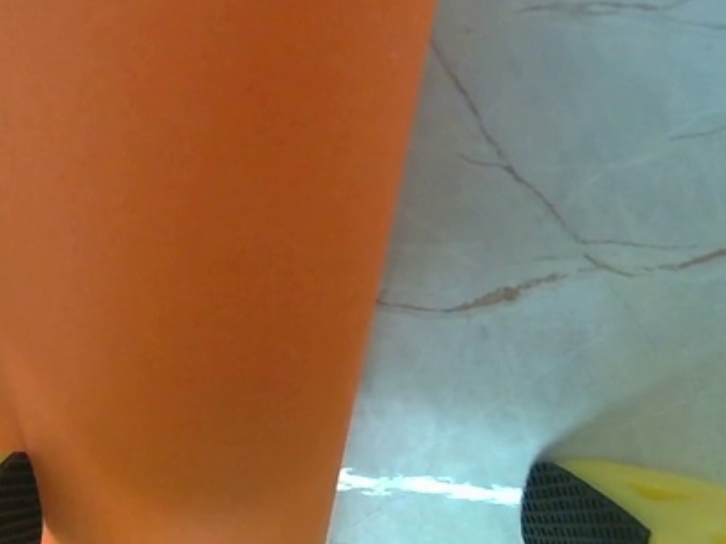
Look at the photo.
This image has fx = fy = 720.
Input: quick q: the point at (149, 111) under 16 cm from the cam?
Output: yep
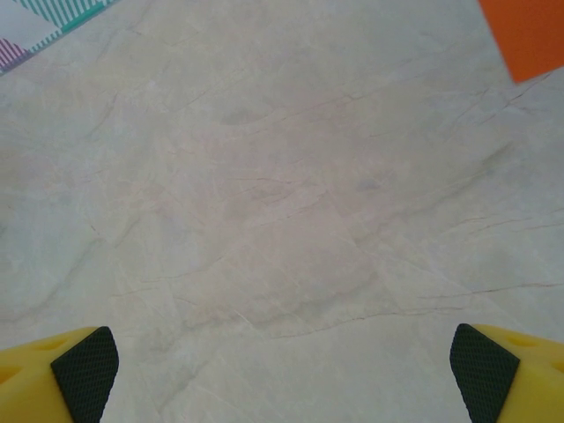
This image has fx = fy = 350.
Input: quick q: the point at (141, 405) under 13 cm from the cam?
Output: nope
